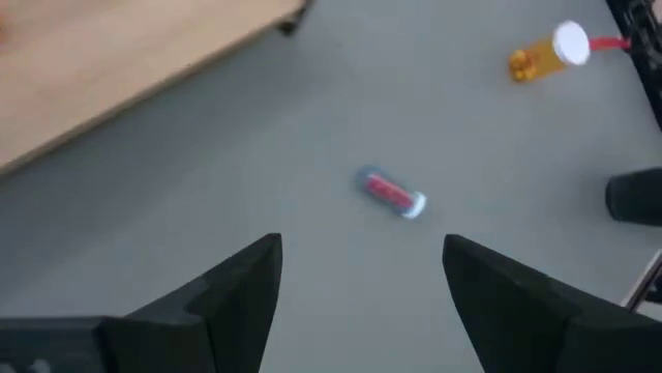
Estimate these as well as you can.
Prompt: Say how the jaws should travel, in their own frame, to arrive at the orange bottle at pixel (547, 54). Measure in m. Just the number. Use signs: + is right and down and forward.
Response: (0.217, -0.070, 0.286)

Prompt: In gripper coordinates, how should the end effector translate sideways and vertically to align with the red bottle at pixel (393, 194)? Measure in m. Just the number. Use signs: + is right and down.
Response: (0.044, 0.055)

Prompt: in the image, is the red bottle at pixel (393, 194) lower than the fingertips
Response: no

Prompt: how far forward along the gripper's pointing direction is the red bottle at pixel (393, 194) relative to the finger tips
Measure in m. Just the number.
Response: 0.196

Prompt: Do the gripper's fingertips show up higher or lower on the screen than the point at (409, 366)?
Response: higher

